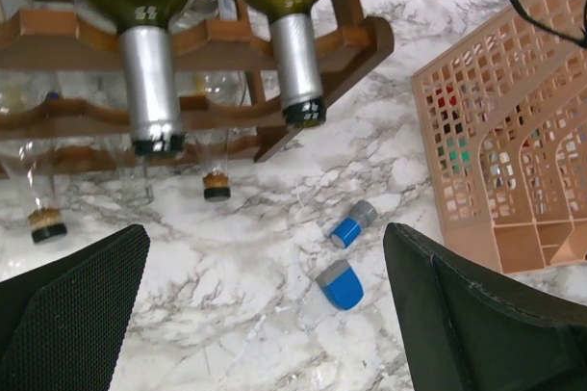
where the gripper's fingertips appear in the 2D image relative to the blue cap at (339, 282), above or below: above
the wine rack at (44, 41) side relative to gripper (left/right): left
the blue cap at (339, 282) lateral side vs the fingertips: right
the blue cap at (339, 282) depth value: 50 cm
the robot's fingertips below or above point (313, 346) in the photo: above
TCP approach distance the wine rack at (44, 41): 11 cm
